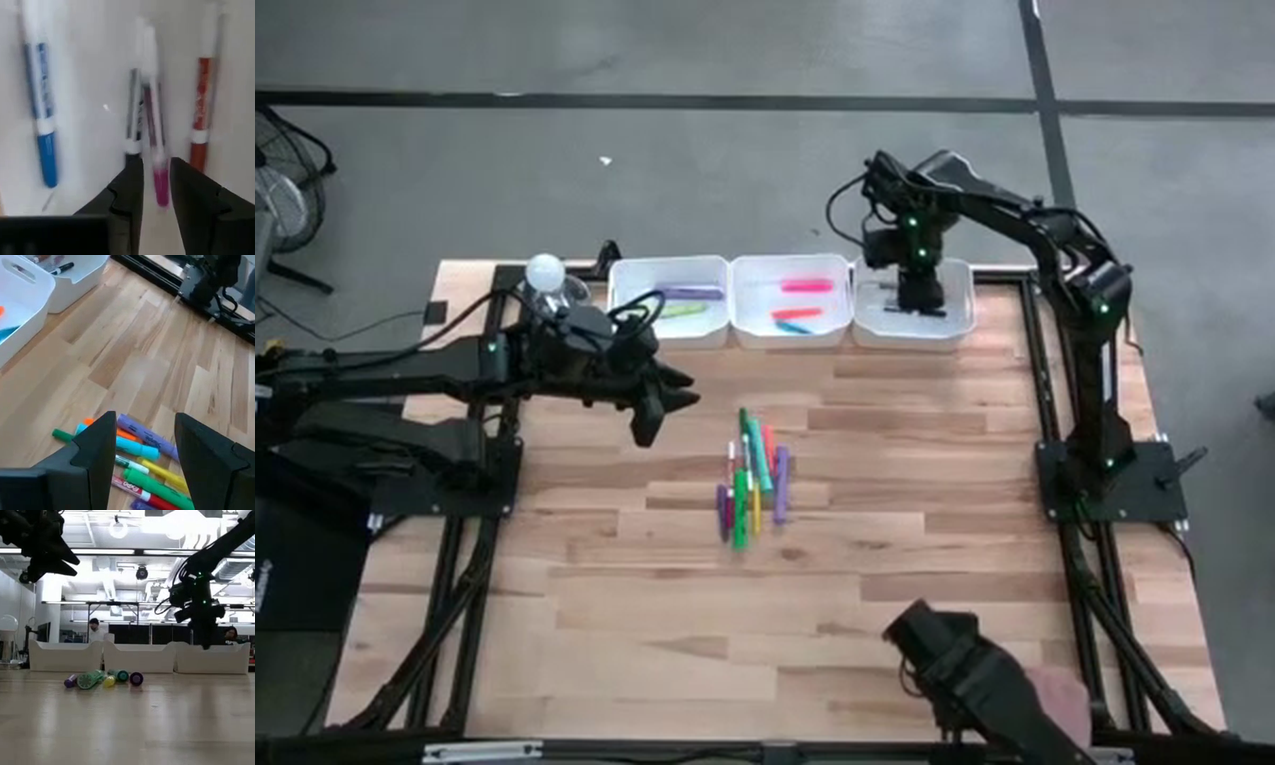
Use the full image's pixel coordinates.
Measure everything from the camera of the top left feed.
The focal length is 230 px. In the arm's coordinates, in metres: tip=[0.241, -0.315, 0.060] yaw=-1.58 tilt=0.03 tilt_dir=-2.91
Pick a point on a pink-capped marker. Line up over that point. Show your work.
Pink-capped marker: at (155, 142)
Where the gripper would land: (150, 126)
Offset right in the image: about 0.003 m
Offset up in the image: about -0.012 m
Image right, in the arm's axes = (cos(yaw), sin(yaw)) = (cos(-1.58), sin(-1.58)) = (-0.009, -1.000)
Image up, in the arm's axes = (-sin(yaw), cos(yaw)) = (1.000, -0.009)
Move = offset right * image right + offset up * image up = 0.003 * (-0.009, -1.000) + (-0.012) * (1.000, -0.009) = (-0.012, -0.003) m
Target = tip + move = (0.241, -0.315) + (-0.012, -0.003) = (0.229, -0.318) m
Length of the move = sqrt((-0.012)^2 + (-0.003)^2) = 0.012 m
Already lined up (within 0.02 m)? 0.012 < 0.02, so yes
